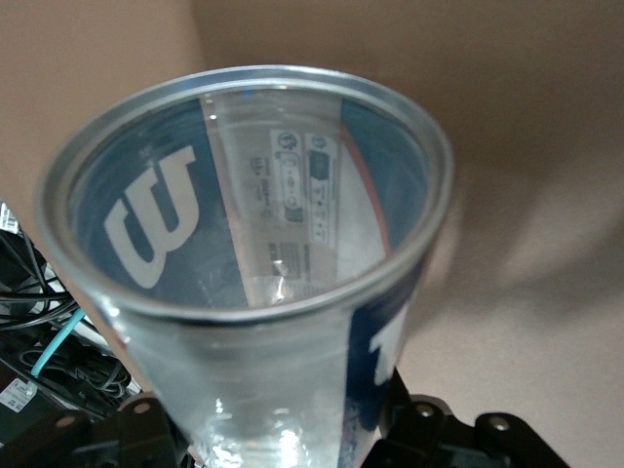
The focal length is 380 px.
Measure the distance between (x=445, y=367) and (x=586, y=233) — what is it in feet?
0.285

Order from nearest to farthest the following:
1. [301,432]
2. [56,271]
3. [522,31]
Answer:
[522,31], [301,432], [56,271]

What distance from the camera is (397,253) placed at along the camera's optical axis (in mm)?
87

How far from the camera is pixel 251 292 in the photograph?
151 mm

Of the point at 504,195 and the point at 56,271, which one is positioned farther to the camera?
the point at 56,271

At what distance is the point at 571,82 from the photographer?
0.248ft

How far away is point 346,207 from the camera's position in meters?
0.120

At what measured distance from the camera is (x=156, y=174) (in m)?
0.112

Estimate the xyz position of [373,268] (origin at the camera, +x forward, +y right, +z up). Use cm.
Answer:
(8.0, 1.2, -0.6)

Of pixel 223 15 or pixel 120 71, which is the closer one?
pixel 223 15

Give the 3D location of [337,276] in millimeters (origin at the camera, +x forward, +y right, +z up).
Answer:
(139, 8, -14)

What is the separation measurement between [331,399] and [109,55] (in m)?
0.123

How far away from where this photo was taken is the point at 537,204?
0.095 meters

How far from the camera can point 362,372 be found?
0.291 ft

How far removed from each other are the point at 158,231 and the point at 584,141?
0.378ft

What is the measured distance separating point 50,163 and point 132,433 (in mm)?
71

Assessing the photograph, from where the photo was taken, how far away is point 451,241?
0.373 feet

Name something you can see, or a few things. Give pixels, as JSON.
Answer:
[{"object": "clear tennis ball can", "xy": [245, 204]}]
